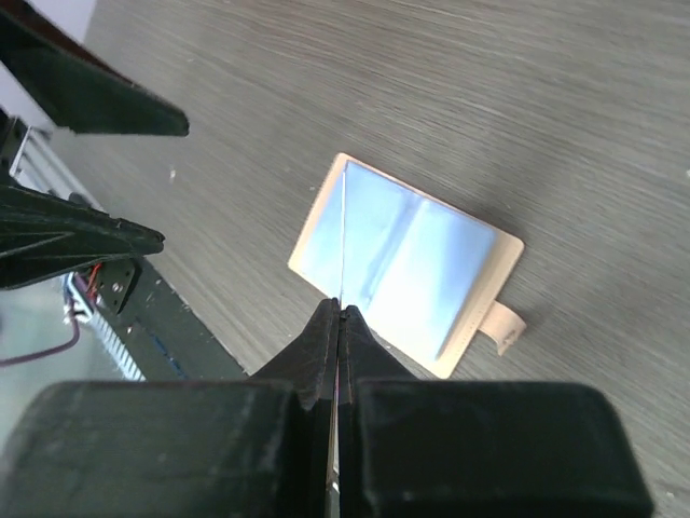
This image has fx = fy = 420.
Prompt: How far is the spot at [360, 339] located from the spot at [602, 243], in centimetres? Tell me briefly.
Response: That's roughly 19.5cm.

Prompt: Checking: how far is the spot at [602, 243] from my camera right now, in centimetres? Tell me briefly.
Response: 23.6cm, roughly.

Prompt: Let me know the depth of the spot at [190, 26]. Answer in centimetres. Tell me briefly.
Response: I'd estimate 46.1cm.

